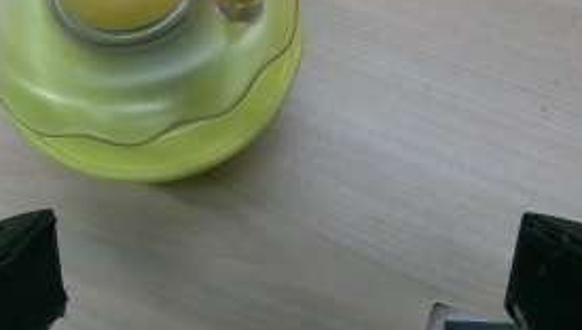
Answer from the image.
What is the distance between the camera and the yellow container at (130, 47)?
About 10.0 cm.
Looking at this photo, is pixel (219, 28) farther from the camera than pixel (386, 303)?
No.
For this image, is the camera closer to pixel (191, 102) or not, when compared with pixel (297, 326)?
Yes.
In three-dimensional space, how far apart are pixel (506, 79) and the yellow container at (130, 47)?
About 13.3 cm.
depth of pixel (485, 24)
About 18.0 cm.
